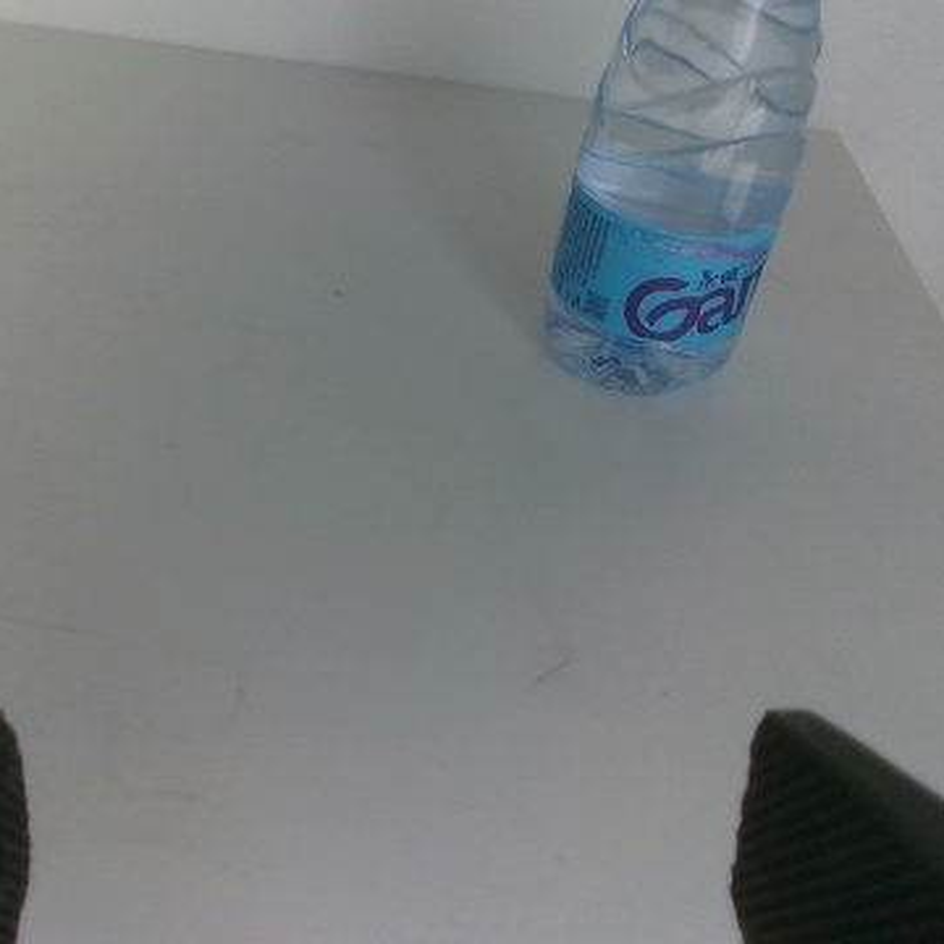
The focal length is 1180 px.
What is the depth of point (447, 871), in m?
0.256
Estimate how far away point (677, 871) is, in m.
0.263
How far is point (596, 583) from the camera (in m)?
0.331
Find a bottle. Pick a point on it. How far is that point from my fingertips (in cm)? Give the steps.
Where the fingertips would meet: at (392, 786), depth ≈ 11.9 cm
Bottle: at (690, 153), depth ≈ 34.9 cm
Ahead = object depth − fingertip depth = 34.9 − 11.9 = 23.0 cm
Right of the fingertips ≈ 10.0 cm
Down from the fingertips ≈ -12.5 cm
Distance = √(ahead² + right² + down²) = √(23.0² + 10.0² + (-12.5)²) = 28.0 cm
